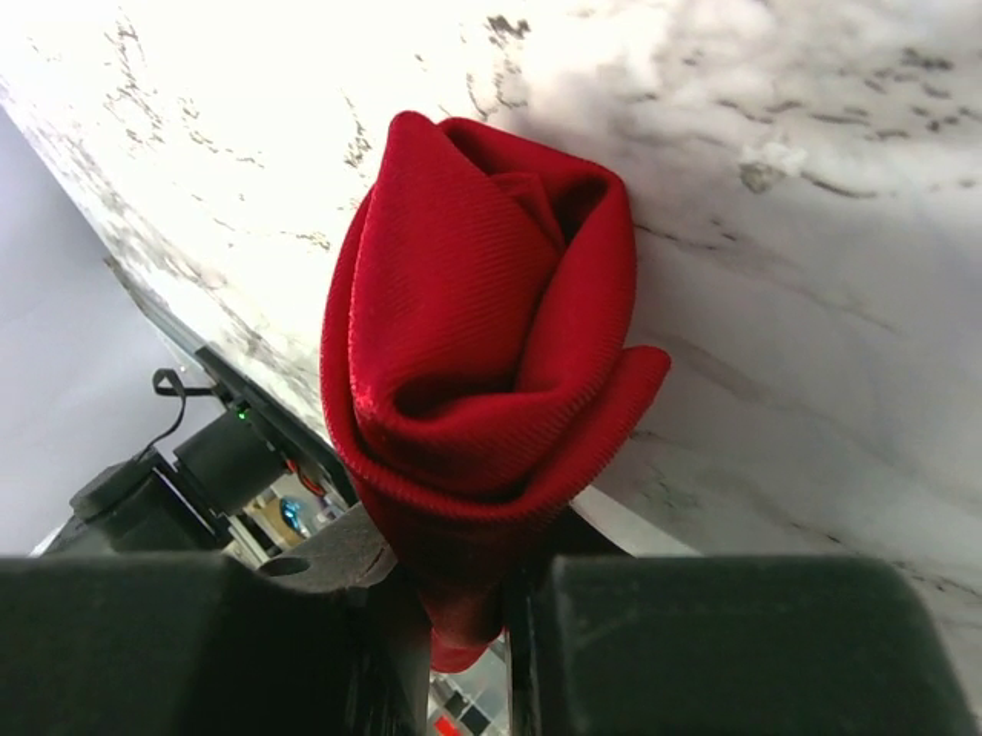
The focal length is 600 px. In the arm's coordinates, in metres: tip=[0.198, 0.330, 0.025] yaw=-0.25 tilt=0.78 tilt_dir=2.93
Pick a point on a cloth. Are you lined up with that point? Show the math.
Cloth: pixel (482, 384)
Spot straight below the gripper: (502, 423)
Gap right in the image ≈ 0.027 m (measured parallel to the ground, though from here the point appears left of the landing spot)
Gap up in the image ≈ 0.070 m
Image right, in the arm's axes = (cos(yaw), sin(yaw)) = (cos(-0.25), sin(-0.25)) = (0.969, -0.247)
Image up, in the arm's axes = (-sin(yaw), cos(yaw)) = (0.247, 0.969)
Move = gap right × image right + gap up × image up = 0.027 × (0.969, -0.247) + 0.070 × (0.247, 0.969) = (0.043, 0.061) m
Target = tip + move = (0.198, 0.330) + (0.043, 0.061) = (0.241, 0.391) m
Distance to move = √(0.043² + 0.061²) = 0.075 m
Lined up (within 0.02 m)? 0.075 ≥ 0.02, so no
